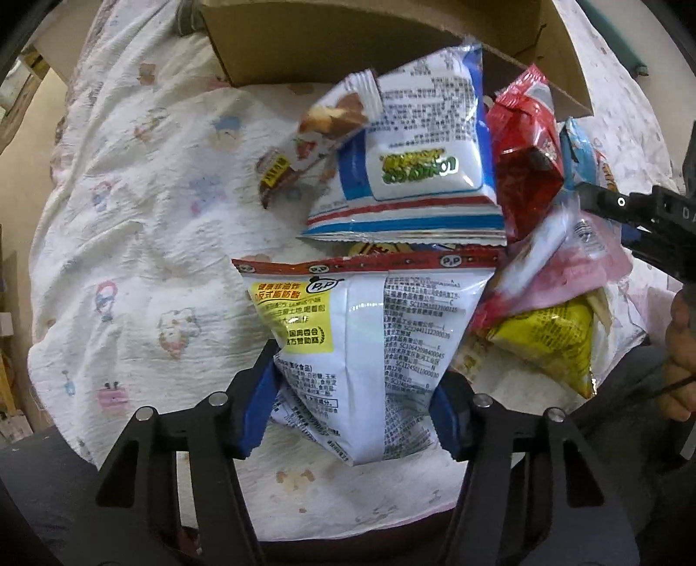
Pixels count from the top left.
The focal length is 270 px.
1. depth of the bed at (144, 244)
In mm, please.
131 mm.
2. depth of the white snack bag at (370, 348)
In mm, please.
85 mm.
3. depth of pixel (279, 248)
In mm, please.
145 mm.
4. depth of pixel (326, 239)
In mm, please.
132 mm.
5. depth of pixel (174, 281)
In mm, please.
133 mm.
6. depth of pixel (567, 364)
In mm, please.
116 mm.
